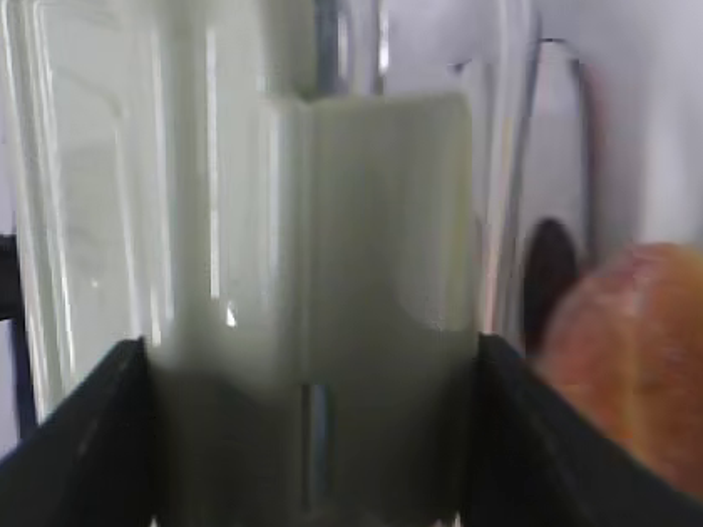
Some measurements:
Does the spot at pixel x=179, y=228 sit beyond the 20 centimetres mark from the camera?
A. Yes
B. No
B

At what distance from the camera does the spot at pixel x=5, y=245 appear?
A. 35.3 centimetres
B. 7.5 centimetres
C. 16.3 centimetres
A

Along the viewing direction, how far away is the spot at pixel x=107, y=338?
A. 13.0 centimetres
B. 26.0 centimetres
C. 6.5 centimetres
A

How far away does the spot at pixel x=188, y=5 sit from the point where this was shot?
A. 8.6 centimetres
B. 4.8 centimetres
A

